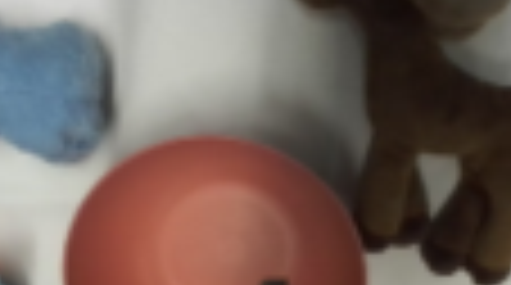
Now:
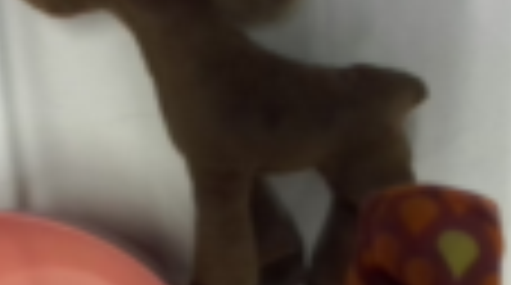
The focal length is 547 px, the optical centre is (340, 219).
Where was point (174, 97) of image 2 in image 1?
[386, 85]
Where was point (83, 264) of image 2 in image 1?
[271, 186]
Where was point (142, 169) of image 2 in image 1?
[329, 126]
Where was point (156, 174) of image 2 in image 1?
[338, 132]
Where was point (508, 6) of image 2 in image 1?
out of view
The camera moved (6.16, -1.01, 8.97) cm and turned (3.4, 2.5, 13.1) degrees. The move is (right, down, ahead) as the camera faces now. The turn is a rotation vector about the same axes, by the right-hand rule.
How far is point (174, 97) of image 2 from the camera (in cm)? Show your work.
Same point in image 1: (386, 85)
Lens distortion: small
With the camera's turn undone = (386, 85) rotated by (-3.4, -2.5, -13.1) degrees = (334, 115)
Disparity in x = 334 − 174 = 160 px
Pixels from centre = 334 − 340 = -6 px
Depth = (focal length × move right − pixels from centre × move ahead) ÷ disparity = (547 × 6.16 − (-6) × 8.97) ÷ 160 = (3369.52 − (-53.82)) ÷ 160 = 3423.34 ÷ 160 = 21.4 cm
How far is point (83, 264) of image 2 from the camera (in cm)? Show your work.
Same point in image 1: (271, 186)
Lens distortion: small
With the camera's turn undone = (271, 186) rotated by (-3.4, -2.5, -13.1) degrees = (245, 237)
Disparity in x = 245 − 83 = 162 px
Pixels from centre = 245 − 340 = -95 px
Depth = (focal length × move right − pixels from centre × move ahead) ÷ disparity = (547 × 6.16 − (-95) × 8.97) ÷ 162 = (3369.52 − (-852.15)) ÷ 162 = 4221.67 ÷ 162 = 26.1 cm
